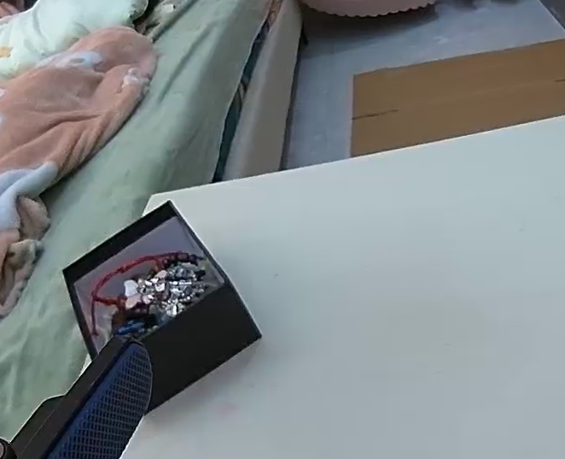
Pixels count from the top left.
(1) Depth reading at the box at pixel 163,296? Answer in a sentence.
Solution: The camera is separated from the box at pixel 163,296 by 0.369 m.
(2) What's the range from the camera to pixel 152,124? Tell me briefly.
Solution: The depth at pixel 152,124 is 0.680 m.
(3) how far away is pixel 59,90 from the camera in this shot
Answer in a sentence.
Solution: Seen from the camera, pixel 59,90 lies at a depth of 0.723 m.
